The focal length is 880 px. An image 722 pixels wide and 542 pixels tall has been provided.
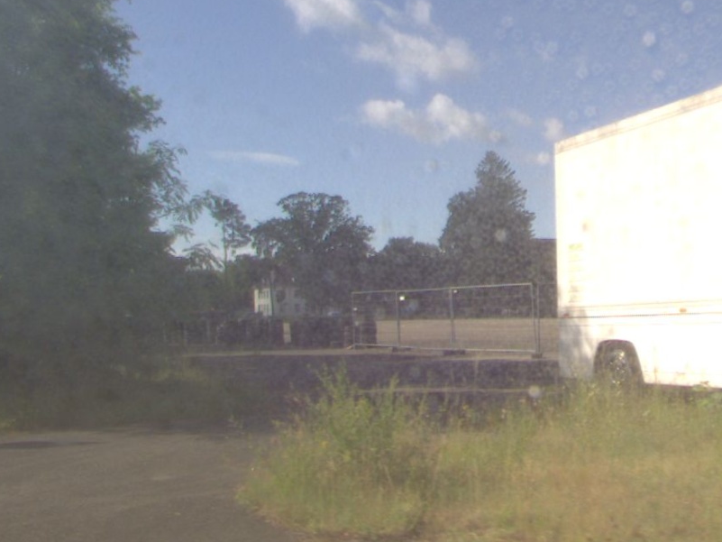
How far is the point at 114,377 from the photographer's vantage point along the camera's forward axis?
1360cm

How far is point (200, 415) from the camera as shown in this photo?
41.3 feet

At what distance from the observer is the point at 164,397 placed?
521 inches

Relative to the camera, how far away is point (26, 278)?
1320 centimetres

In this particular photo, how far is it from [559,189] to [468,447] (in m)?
5.66

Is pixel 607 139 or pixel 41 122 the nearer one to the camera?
pixel 607 139

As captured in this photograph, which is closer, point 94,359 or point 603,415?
point 603,415

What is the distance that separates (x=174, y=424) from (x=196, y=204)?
4231 millimetres

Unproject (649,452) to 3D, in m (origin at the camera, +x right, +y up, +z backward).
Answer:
(2.53, -1.53, -7.44)

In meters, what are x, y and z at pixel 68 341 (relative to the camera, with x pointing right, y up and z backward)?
(-4.08, -0.99, -13.49)

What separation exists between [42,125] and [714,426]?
11125mm

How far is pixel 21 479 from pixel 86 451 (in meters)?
1.47

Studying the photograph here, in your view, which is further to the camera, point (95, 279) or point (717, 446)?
point (95, 279)

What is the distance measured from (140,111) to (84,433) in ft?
43.0

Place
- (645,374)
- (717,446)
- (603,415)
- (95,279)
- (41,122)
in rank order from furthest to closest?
1. (41,122)
2. (95,279)
3. (645,374)
4. (603,415)
5. (717,446)

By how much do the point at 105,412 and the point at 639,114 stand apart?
781cm

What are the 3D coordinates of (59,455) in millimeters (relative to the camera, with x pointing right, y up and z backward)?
(-2892, -1754, -9238)

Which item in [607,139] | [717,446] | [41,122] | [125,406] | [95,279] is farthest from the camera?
[41,122]

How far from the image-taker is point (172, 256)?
569 inches

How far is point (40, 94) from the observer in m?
13.3

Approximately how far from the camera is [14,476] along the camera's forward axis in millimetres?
8120

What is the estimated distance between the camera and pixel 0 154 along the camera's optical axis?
1514cm

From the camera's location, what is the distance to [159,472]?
813 cm
